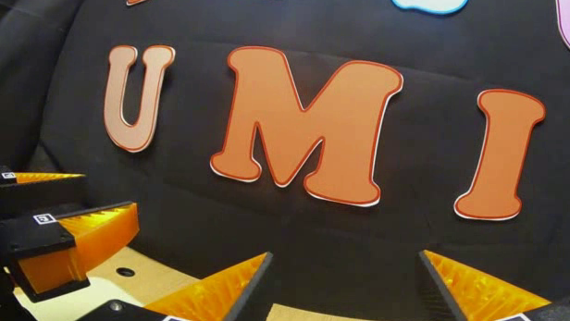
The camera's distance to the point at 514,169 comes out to 44.4 centimetres.
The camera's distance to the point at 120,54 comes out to 69.5 centimetres.
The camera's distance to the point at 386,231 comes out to 53.9 centimetres.
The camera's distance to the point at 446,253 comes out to 50.9 centimetres.
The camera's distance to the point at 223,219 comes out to 64.8 centimetres.
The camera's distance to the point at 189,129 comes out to 63.8 centimetres.
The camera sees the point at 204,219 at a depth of 66.5 centimetres.
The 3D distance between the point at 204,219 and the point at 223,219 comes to 5.2 centimetres.
